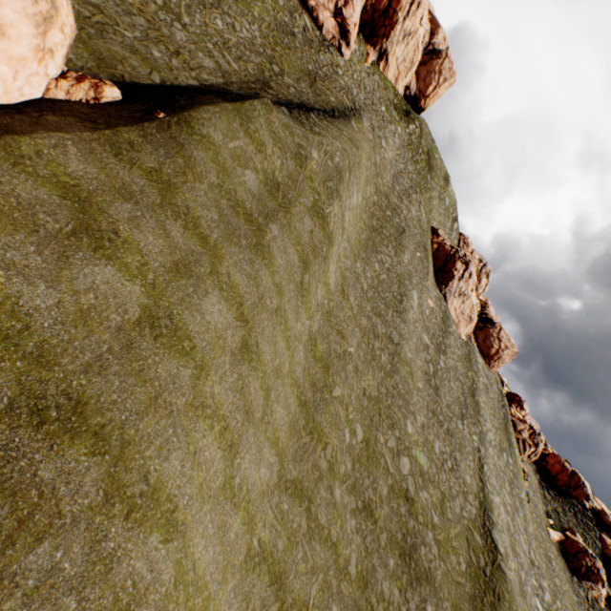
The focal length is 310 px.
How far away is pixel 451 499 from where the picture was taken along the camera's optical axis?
25.7 meters

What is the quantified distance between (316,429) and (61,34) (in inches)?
811

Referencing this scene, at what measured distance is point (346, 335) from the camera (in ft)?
75.2

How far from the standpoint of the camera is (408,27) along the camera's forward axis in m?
45.8

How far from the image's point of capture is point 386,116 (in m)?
45.3

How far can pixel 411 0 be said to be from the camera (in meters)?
43.0

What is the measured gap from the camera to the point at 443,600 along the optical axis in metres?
19.9

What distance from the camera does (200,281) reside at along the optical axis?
11.3 metres

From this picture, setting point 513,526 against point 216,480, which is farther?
point 513,526

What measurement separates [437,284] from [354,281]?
2497cm

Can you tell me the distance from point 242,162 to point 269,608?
1954 centimetres

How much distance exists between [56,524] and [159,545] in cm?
251

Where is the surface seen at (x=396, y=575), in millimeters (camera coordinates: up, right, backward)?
(-16235, 5488, -18391)

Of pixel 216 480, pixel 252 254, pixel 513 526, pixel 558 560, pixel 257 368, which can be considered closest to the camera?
pixel 216 480

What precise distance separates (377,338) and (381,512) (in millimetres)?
12544

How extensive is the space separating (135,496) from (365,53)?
187 ft

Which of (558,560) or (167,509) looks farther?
(558,560)

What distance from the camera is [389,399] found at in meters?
24.9

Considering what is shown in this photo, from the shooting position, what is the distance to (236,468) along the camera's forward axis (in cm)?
1142

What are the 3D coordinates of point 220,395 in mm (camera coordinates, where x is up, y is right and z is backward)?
(-3276, -3103, -11094)

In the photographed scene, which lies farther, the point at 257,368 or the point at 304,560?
the point at 304,560

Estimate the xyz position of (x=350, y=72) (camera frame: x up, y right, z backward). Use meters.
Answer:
(31.02, 6.03, -40.59)

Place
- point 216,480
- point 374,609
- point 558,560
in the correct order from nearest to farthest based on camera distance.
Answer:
point 216,480
point 374,609
point 558,560
